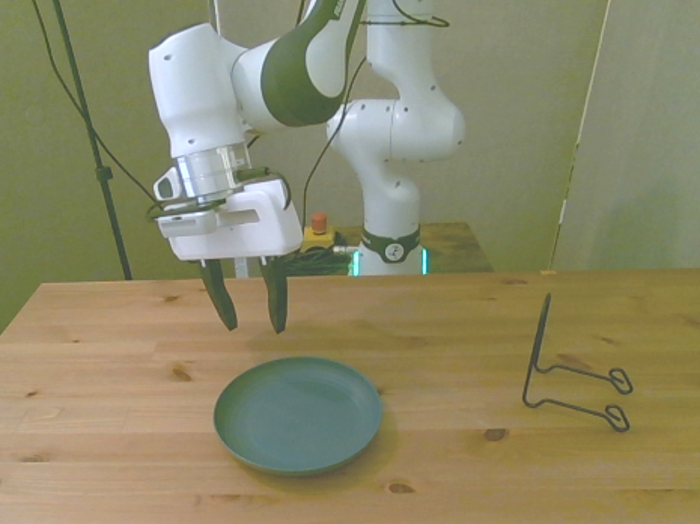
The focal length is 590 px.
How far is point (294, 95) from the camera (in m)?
0.61
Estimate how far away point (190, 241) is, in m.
0.73
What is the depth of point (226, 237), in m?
0.69
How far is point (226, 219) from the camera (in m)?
0.68
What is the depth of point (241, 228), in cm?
66.5
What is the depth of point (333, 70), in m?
0.62
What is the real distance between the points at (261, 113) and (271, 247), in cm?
15.2
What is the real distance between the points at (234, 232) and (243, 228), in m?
0.02
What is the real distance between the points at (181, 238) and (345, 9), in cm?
32.6
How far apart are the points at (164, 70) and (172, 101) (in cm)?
3.2
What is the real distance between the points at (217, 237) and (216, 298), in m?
0.09
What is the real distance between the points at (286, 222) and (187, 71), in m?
0.18
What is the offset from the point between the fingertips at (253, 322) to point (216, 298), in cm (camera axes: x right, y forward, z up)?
-4.9, 1.1, 3.1
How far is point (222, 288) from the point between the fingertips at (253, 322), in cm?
6.2
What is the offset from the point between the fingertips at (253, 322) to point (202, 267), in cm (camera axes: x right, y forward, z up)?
-6.5, 0.3, 7.1
